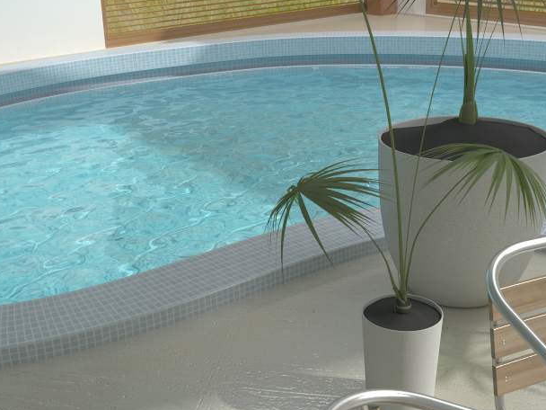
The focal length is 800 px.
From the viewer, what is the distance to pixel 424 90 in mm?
7893

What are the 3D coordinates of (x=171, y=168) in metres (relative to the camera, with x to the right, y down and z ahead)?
(-0.75, -0.27, 5.81)

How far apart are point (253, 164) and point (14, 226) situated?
182 cm

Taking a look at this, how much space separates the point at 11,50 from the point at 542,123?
556cm

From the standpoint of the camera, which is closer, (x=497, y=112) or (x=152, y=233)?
(x=152, y=233)

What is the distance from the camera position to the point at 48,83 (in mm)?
8151

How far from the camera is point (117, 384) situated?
2.72 m

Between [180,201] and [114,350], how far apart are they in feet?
7.47

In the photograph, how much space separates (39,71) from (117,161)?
2.58m

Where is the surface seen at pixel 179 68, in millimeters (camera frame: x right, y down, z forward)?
(-1068, -1546, 8994)

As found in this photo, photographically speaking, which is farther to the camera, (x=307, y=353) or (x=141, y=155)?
(x=141, y=155)

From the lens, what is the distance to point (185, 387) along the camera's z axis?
8.84 ft

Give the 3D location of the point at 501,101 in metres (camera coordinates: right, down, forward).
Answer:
(2.08, -0.95, 7.37)

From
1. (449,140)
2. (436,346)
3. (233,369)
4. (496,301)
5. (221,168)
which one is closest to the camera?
(496,301)

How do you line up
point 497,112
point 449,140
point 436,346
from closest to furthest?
1. point 436,346
2. point 449,140
3. point 497,112

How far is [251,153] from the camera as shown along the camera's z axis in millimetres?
6102

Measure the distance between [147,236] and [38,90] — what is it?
4.22 meters

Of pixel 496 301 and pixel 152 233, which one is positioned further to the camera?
pixel 152 233

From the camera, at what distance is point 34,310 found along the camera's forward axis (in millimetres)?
3070

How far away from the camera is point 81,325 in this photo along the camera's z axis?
2.95m

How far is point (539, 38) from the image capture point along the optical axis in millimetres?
8465

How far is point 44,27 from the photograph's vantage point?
8759 millimetres

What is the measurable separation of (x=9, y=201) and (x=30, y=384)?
2748 mm
